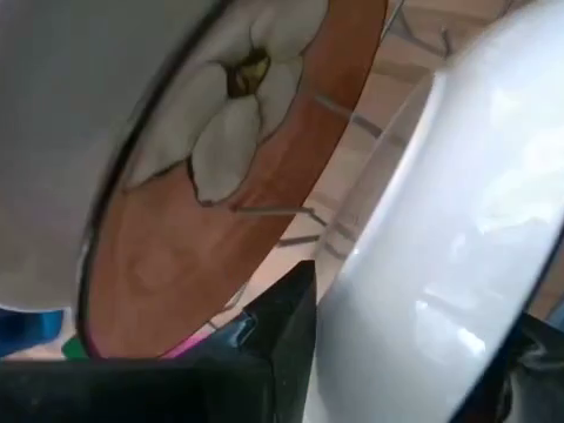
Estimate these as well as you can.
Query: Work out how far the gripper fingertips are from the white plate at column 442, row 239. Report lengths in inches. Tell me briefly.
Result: That's about 1.6 in.
